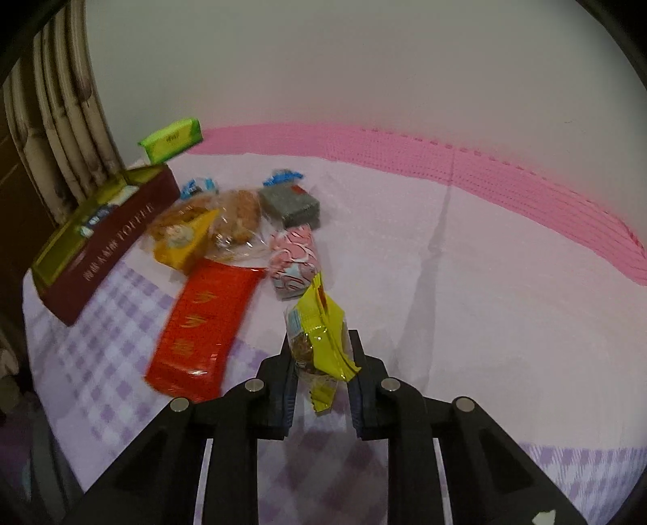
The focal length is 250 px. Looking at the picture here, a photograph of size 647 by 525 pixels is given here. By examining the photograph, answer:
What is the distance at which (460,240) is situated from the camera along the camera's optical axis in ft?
0.636

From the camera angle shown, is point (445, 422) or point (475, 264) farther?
point (475, 264)

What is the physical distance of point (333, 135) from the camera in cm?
36.3

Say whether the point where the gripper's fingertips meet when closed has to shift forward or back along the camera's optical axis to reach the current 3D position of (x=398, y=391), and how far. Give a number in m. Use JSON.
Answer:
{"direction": "back", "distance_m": 0.057}

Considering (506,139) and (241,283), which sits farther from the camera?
(506,139)

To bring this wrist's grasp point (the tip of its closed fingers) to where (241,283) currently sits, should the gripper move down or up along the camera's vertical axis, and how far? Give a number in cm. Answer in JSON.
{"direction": "up", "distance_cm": 3.1}

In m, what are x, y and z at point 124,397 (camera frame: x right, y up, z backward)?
(-0.141, -0.088, -0.120)

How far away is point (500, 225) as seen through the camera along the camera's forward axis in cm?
20.5

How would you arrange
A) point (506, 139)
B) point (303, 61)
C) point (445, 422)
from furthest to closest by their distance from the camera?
point (303, 61), point (506, 139), point (445, 422)

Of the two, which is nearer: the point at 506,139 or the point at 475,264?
the point at 475,264

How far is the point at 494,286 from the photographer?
6.32 inches

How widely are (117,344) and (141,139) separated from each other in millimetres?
872

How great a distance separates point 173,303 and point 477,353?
221 mm

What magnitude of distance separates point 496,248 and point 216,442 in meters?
0.239

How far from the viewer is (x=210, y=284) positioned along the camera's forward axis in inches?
6.51

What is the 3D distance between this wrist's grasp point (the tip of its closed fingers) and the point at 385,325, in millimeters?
44

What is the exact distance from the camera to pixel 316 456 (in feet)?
0.338

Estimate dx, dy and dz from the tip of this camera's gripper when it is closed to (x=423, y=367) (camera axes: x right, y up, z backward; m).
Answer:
(0.058, -0.017, -0.001)

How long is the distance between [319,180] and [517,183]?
28.5 centimetres

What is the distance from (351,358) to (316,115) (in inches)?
17.83

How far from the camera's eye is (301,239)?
170 millimetres

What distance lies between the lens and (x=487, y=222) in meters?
0.208

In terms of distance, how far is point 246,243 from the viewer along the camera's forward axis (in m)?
0.203

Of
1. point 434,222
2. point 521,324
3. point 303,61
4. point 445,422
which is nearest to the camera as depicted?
point 445,422

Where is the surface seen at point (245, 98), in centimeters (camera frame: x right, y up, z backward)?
(-16.2, 37.4, -41.5)

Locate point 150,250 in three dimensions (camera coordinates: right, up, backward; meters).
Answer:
(-0.180, 0.026, -0.217)

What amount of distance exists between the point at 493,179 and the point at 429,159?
9.6 centimetres
